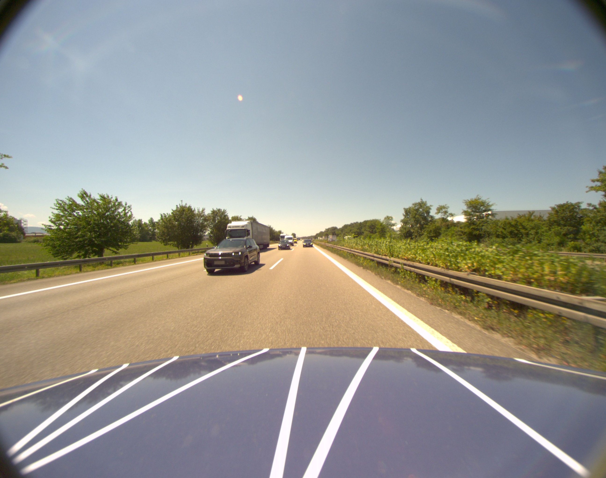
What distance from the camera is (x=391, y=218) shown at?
236 ft

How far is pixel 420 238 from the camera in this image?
47570mm

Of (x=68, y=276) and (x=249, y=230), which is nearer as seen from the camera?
(x=68, y=276)

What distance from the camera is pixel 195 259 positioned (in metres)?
19.4

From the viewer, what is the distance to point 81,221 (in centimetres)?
1865

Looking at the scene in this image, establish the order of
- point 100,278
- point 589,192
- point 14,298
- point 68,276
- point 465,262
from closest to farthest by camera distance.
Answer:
point 465,262
point 14,298
point 100,278
point 68,276
point 589,192

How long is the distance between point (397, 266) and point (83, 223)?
23303 millimetres

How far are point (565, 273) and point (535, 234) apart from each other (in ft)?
100

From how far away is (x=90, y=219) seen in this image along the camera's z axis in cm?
1958

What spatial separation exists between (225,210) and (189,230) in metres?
13.8

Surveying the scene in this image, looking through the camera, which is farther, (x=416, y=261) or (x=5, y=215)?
(x=5, y=215)

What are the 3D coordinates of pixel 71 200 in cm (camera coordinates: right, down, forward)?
(-1885, -330, 1728)

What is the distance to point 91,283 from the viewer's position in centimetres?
954

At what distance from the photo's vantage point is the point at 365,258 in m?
11.8

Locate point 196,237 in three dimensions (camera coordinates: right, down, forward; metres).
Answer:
(-16.51, -0.60, 32.64)

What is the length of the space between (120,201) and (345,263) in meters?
21.9

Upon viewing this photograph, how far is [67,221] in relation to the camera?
1728 centimetres

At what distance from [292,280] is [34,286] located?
35.7 feet

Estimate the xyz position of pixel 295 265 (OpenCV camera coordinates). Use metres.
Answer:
(-0.53, 1.47, 12.80)

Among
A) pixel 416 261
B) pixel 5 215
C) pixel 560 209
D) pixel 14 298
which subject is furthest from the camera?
pixel 560 209

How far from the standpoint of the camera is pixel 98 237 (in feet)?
61.8

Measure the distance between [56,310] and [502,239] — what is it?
1510 inches

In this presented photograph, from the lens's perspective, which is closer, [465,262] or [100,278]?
[465,262]
